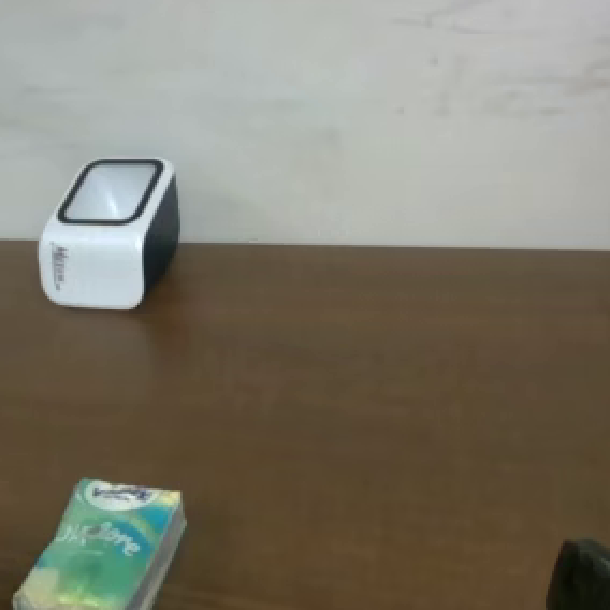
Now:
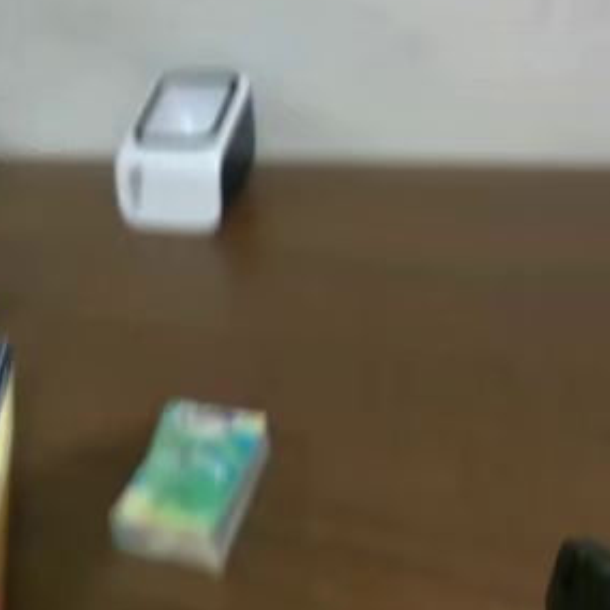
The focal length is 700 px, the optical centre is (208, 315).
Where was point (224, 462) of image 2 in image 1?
[137, 537]
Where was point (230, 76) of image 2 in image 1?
[155, 163]
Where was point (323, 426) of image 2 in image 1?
[242, 500]
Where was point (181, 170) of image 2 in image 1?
[105, 248]
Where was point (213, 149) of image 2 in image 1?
[137, 228]
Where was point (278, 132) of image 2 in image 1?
[201, 215]
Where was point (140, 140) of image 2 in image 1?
[65, 219]
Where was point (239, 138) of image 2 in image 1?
[163, 219]
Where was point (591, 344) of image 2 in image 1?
[503, 413]
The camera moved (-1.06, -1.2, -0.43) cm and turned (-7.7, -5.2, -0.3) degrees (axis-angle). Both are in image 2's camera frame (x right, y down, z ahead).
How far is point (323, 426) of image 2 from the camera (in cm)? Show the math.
Same point in image 1: (242, 500)
Lens distortion: small
Corrected for the turn = (242, 500) rotated by (7.7, 5.2, 0.3) degrees = (304, 404)
Shift in y = 404 - 426 = -22 px
Pixels from centre = 404 - 315 = 89 px
Depth = (focal length * move down - pixels from centre * move ahead) / shift = (700 * (-1.2) - 89 * (-0.43)) / (-22) = (-840 - (-38.27)) / (-22) = -801.73 / (-22) = 36.4 cm
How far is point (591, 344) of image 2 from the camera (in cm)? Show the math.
Same point in image 1: (503, 413)
Lens distortion: small
Corrected for the turn = (503, 413) rotated by (7.7, 5.2, 0.3) degrees = (577, 322)
Shift in y = 322 - 344 = -22 px
Pixels from centre = 322 - 315 = 7 px
Depth = (focal length * move down - pixels from centre * move ahead) / shift = (700 * (-1.2) - 7 * (-0.43)) / (-22) = (-840 - (-3.01)) / (-22) = -836.99 / (-22) = 38.0 cm
